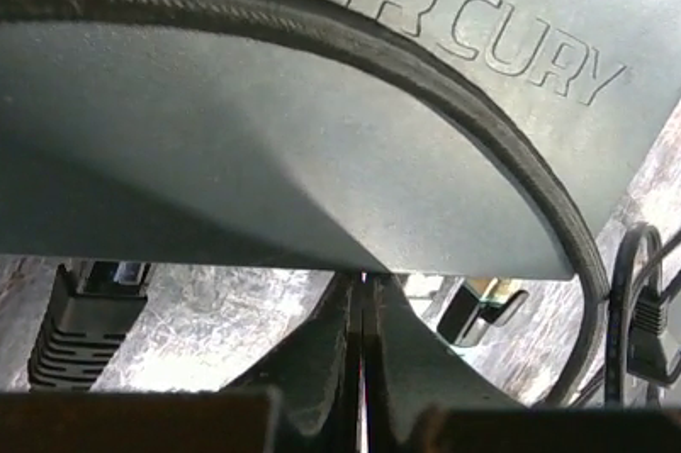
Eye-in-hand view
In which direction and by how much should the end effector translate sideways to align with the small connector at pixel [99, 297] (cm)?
Left by 4.2cm
